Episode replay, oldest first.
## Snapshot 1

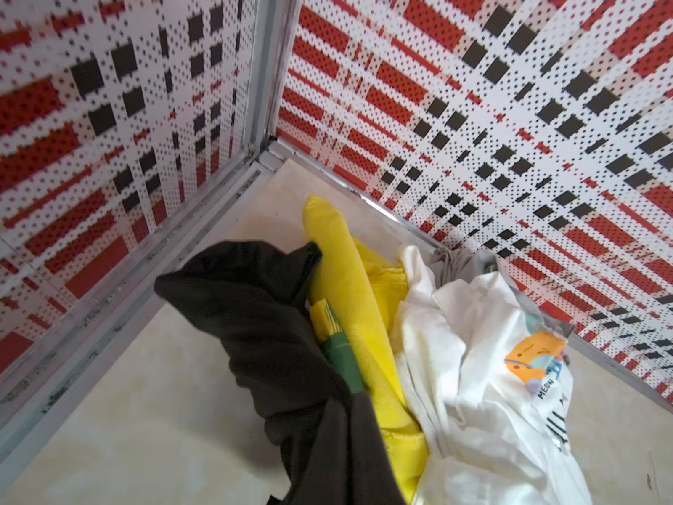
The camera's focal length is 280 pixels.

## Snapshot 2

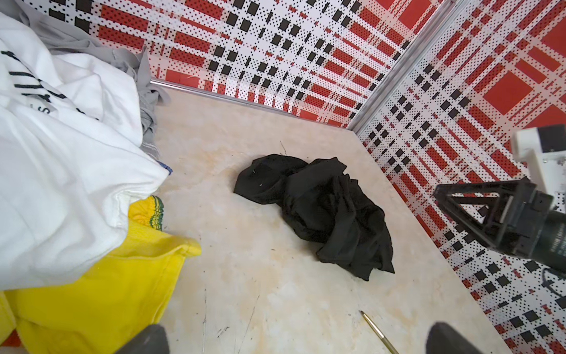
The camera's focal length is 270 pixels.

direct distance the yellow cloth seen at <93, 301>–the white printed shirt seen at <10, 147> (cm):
13.3
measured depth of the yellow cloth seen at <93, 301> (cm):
24.3
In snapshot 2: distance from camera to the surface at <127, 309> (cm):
25.8
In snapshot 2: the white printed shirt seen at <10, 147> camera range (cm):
19.1
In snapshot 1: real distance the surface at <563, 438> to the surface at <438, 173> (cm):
33.9
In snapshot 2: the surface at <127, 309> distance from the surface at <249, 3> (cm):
51.7
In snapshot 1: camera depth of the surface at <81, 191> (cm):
24.9
